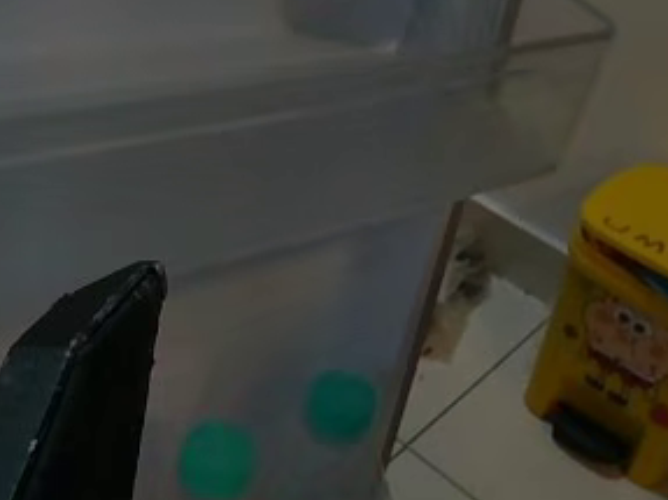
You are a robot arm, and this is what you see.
How much farther into the scene does the spot at pixel (531, 380) lie than the spot at pixel (61, 315) (centimeters)? Answer in a sentence.
Relative to the spot at pixel (61, 315), the spot at pixel (531, 380) is further back by 104 centimeters.
I'd like the distance from the camera to the spot at pixel (119, 419). (Unit: centimeters) Answer in a sentence.
Looking through the camera, the spot at pixel (119, 419) is about 10 centimeters away.
Pick the farther one: the spot at pixel (659, 256) or the spot at pixel (80, 417). Answer in a sentence.
Between the spot at pixel (80, 417) and the spot at pixel (659, 256), the one that lies farther from the camera is the spot at pixel (659, 256).
what depth is the spot at pixel (538, 431) at
(Unit: centimeters) Answer in a sentence.
The spot at pixel (538, 431) lies at roughly 113 centimeters from the camera.
Could you estimate how far the spot at pixel (133, 301) is from the camera (centimeters)? Answer in a sentence.
The spot at pixel (133, 301) lies at roughly 10 centimeters from the camera.
